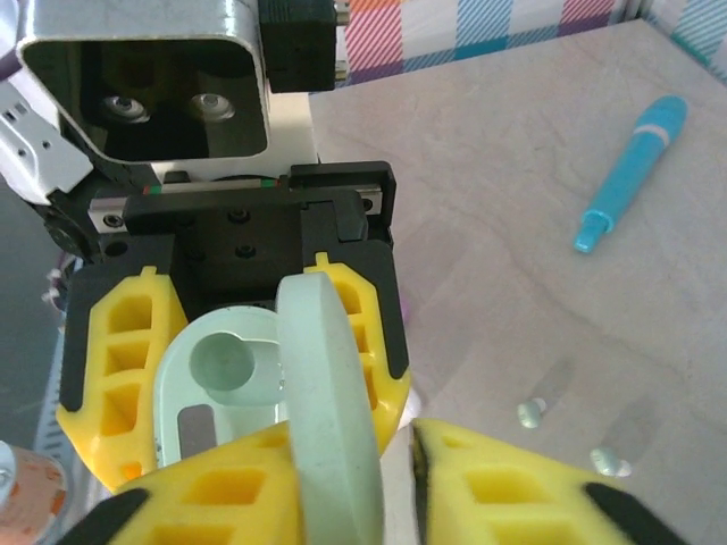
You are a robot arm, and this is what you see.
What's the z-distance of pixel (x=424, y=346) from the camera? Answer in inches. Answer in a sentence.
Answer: The z-distance from the camera to pixel (x=424, y=346) is 16.4 inches.
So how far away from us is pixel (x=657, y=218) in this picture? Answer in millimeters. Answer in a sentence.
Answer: The range from the camera to pixel (x=657, y=218) is 462 millimeters.
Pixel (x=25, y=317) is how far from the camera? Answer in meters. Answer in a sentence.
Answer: Along the camera's viewing axis, pixel (x=25, y=317) is 0.499 meters out.
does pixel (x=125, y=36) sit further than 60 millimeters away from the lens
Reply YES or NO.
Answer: YES
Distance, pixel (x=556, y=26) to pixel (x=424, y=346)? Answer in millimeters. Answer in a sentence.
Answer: In the real scene, pixel (x=556, y=26) and pixel (x=424, y=346) are separated by 620 millimeters, point to point.
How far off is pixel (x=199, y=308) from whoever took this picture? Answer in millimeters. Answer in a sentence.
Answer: The z-distance from the camera to pixel (x=199, y=308) is 153 millimeters.
